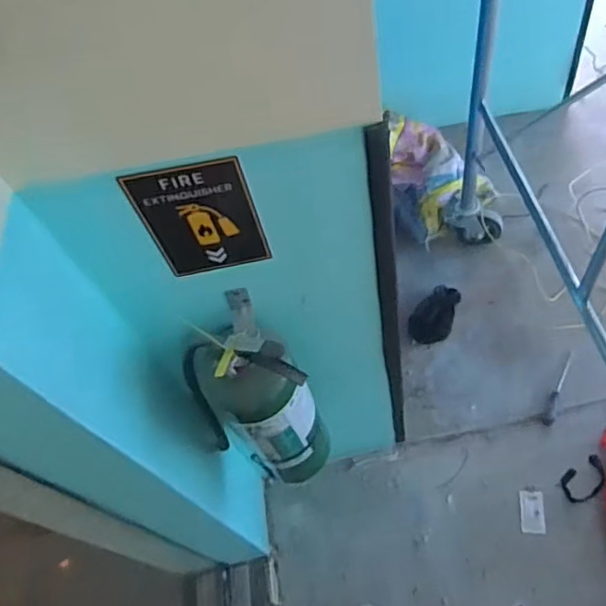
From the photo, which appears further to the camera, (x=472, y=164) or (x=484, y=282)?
(x=484, y=282)

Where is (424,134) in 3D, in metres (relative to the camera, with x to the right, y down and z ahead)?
(0.411, -0.571, 1.843)

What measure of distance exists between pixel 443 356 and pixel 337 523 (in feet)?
1.645

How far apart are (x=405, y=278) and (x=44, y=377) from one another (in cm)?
125.9

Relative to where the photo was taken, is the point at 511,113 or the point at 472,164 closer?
the point at 472,164

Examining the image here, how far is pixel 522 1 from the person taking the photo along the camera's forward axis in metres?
1.656

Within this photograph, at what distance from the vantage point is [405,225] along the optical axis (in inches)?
68.68

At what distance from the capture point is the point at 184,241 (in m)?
0.709

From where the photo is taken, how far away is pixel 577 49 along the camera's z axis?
5.846 feet

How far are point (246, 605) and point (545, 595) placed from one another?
661 mm

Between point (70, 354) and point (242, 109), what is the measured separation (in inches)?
13.56

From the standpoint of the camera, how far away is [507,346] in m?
1.562

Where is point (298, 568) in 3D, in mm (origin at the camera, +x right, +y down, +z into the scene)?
(-1, 604, 1396)

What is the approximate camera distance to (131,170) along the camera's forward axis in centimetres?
61.1

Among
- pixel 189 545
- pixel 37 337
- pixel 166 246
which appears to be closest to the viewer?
pixel 37 337

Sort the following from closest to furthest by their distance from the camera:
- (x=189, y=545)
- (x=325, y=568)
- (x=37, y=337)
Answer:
(x=37, y=337) → (x=189, y=545) → (x=325, y=568)

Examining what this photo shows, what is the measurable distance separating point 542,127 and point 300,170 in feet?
3.583

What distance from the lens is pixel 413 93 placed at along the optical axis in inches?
86.57

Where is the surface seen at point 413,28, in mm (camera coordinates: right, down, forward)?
(407, -1014, 1983)

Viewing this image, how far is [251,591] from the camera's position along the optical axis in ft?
4.555

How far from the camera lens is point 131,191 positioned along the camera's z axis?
63.1cm

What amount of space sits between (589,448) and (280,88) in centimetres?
126.6

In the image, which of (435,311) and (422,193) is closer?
(435,311)
